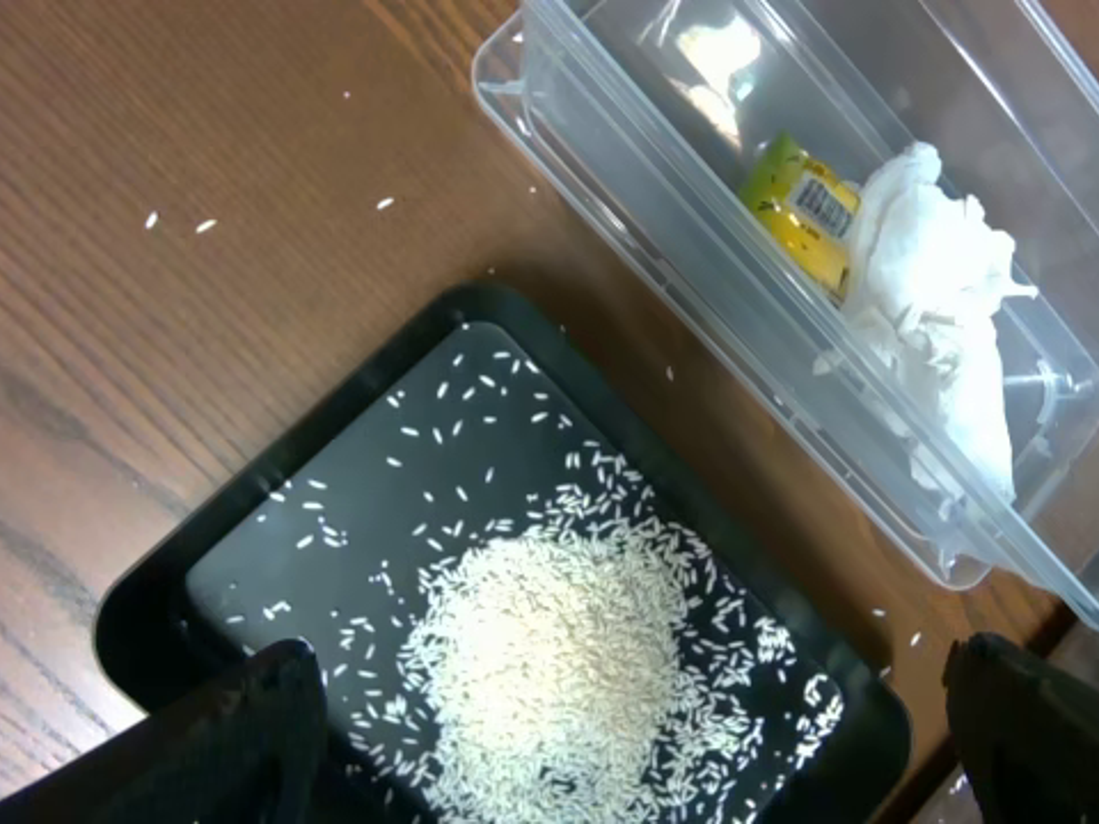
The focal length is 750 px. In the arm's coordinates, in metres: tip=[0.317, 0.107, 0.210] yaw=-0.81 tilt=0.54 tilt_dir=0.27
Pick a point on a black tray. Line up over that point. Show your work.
Black tray: pixel (170, 642)
Spot straight below the gripper: (481, 503)
Offset right in the picture ≈ -0.113 m
Offset up in the picture ≈ -0.049 m
Picture right, in the arm's axes = (cos(yaw), sin(yaw)) = (cos(-0.81), sin(-0.81)) = (0.689, -0.724)
Picture up, in the arm's axes = (-sin(yaw), cos(yaw)) = (0.724, 0.689)
Move = offset right * picture right + offset up * picture up = -0.113 * (0.689, -0.724) + (-0.049) * (0.724, 0.689) = (-0.113, 0.048) m
Target = tip + move = (0.317, 0.107) + (-0.113, 0.048) = (0.204, 0.155) m
Length of the move = sqrt((-0.113)^2 + 0.048^2) = 0.123 m
Lined up before the move (within 0.02 m)? 0.123 >= 0.02, so no
